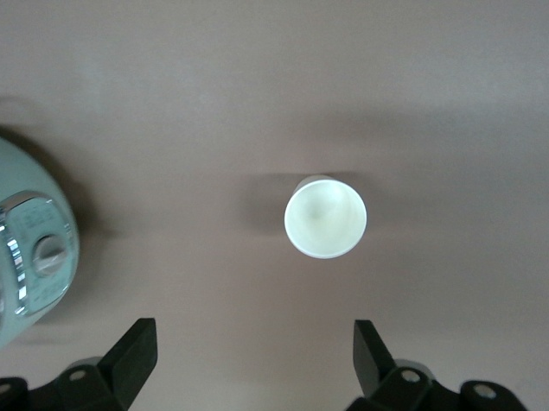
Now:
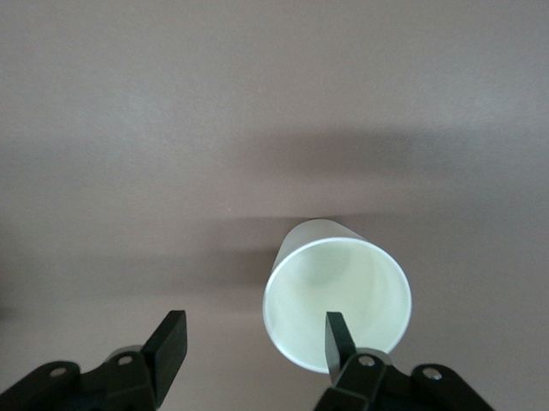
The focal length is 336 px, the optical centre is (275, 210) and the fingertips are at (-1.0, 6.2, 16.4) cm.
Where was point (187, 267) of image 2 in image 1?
[232, 206]
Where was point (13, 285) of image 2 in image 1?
[119, 214]
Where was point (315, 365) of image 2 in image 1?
[313, 252]
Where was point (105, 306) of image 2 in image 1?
[177, 233]
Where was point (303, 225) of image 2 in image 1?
[308, 179]
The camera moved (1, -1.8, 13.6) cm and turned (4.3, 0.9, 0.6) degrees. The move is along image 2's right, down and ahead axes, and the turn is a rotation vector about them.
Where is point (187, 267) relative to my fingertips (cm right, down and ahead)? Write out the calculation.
Match in image 1: (232, 206)
Lens distortion: small
Corrected for the turn = (232, 206) rotated by (-4.3, -0.9, -0.6) degrees = (227, 232)
Shift in x = 227 - 187 = 40 px
Pixels from centre = 227 - 275 = -48 px
Depth = (focal length · move right - pixels from centre · move ahead) / shift = (336 · 1 - (-48) · 13.6) / 40 = (336 - (-652.8)) / 40 = 988.8 / 40 = 24.7 cm
Right of the camera = (x - centre x) · depth / focal length = (187 - 275) · 24.7 / 336 = -6.5 cm
Down from the camera = (y - centre y) · depth / focal length = (267 - 210) · 24.7 / 336 = 4.2 cm
Offset = (right, down, depth) - fingertips = (-6.5, 4.2, 24.7) - (-1.0, 6.2, 16.4) = (-5.5, -2.0, 8.3) cm
Would the fingertips close on that exact spot? no
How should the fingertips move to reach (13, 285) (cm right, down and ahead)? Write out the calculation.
Match in image 1: (119, 214)
Lens distortion: small
Corrected for the turn = (119, 214) rotated by (-4.3, -0.9, -0.6) degrees = (112, 241)
Shift in x = 112 - 13 = 99 px
Pixels from centre = 112 - 275 = -163 px
Depth = (focal length · move right - pixels from centre · move ahead) / shift = (336 · 1 - (-163) · 13.6) / 99 = (336 - (-2216.8)) / 99 = 2552.8 / 99 = 25.8 cm
Right of the camera ≈ -20.4 cm
Down from the camera ≈ 5.8 cm
Offset = (right, down, depth) - fingertips = (-20.4, 5.8, 25.8) - (-1.0, 6.2, 16.4) = (-19.4, -0.4, 9.4) cm
Would the fingertips close on that exact spot? no
